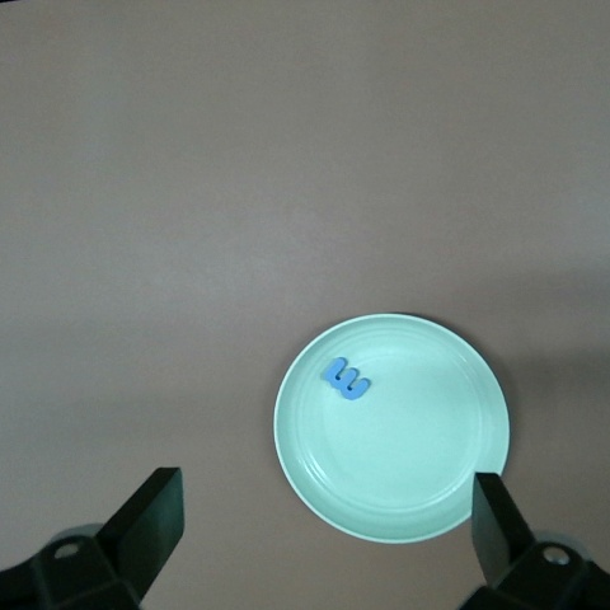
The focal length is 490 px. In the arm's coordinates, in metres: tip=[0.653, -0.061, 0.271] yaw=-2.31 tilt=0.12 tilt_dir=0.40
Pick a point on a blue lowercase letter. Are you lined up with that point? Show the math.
Blue lowercase letter: pixel (346, 378)
Going straight down, the gripper lands at: (384, 368)
Offset right in the picture ≈ -0.033 m
Offset up in the picture ≈ -0.007 m
Picture right, in the arm's axes = (cos(yaw), sin(yaw)) = (cos(-2.31), sin(-2.31)) = (-0.674, -0.739)
Picture up, in the arm's axes = (-sin(yaw), cos(yaw)) = (0.739, -0.674)
Move = offset right × picture right + offset up × picture up = -0.033 × (-0.674, -0.739) + (-0.007) × (0.739, -0.674) = (0.017, 0.029) m
Goal = tip + move = (0.653, -0.061) + (0.017, 0.029) = (0.670, -0.032) m
Length of the move = √(0.017² + 0.029²) = 0.034 m
Lined up (within 0.02 m)? 0.034 ≥ 0.02, so no
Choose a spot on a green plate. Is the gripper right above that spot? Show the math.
Green plate: pixel (418, 459)
Going straight down, the gripper lands at: (384, 368)
Offset right in the picture ≈ 0.030 m
Offset up in the picture ≈ -0.081 m
Picture right, in the arm's axes = (cos(yaw), sin(yaw)) = (cos(-2.31), sin(-2.31)) = (-0.674, -0.739)
Picture up, in the arm's axes = (-sin(yaw), cos(yaw)) = (0.739, -0.674)
Move = offset right × picture right + offset up × picture up = 0.030 × (-0.674, -0.739) + (-0.081) × (0.739, -0.674) = (-0.080, 0.032) m
Goal = tip + move = (0.653, -0.061) + (-0.080, 0.032) = (0.573, -0.029) m
Length of the move = √((-0.080)² + 0.032²) = 0.086 m
Lined up (within 0.02 m)? 0.086 ≥ 0.02, so no
